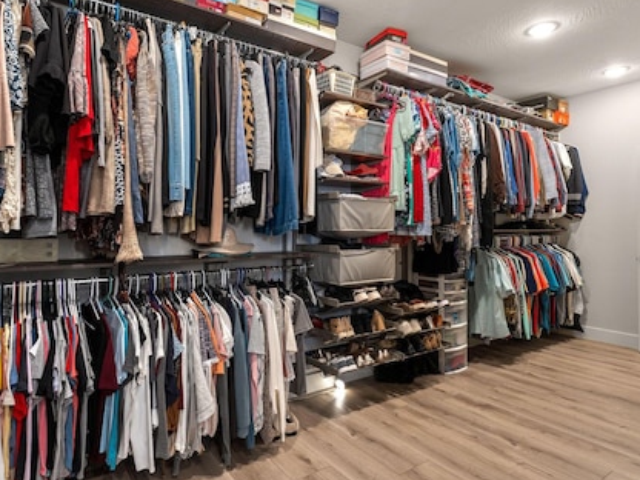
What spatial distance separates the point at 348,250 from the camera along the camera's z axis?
2500mm

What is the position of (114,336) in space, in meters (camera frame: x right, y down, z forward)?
(-0.89, 0.41, 1.61)

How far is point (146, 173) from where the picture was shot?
168cm

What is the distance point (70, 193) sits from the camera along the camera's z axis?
1.52 meters

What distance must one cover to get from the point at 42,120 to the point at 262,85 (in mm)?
1055

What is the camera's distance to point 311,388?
112 inches

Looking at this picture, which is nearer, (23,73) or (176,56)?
(23,73)

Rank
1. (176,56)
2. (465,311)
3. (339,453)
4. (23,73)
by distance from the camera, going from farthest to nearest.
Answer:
(465,311), (339,453), (176,56), (23,73)

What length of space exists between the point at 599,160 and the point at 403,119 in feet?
9.50

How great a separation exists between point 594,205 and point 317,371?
3686 millimetres

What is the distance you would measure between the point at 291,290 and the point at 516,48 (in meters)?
2.71

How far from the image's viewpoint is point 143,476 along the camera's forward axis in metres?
1.85

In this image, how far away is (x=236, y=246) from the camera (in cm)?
219

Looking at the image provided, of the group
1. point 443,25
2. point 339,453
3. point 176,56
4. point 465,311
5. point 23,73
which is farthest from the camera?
point 465,311

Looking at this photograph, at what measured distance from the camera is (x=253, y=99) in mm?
2036

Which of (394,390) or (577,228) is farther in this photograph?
(577,228)

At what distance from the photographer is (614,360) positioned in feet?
12.6

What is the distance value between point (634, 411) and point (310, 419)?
215 cm

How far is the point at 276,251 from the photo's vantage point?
103 inches

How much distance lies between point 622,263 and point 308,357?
367 centimetres

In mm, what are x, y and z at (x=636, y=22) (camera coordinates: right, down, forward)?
(2226, -1557, 2940)

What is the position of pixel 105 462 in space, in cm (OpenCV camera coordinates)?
(-104, 106, 182)

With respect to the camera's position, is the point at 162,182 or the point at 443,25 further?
the point at 443,25
